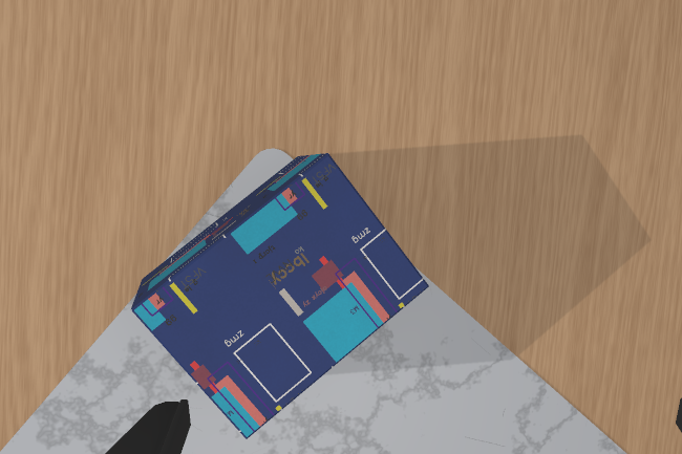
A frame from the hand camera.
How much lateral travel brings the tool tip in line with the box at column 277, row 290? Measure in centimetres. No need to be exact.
left: 4 centimetres
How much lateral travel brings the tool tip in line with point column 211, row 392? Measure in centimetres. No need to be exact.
left: 7 centimetres
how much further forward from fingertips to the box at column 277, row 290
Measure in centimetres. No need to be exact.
approx. 16 centimetres
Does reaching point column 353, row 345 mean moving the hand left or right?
left
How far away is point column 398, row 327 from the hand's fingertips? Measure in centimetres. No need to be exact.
approx. 27 centimetres
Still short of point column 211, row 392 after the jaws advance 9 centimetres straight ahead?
yes
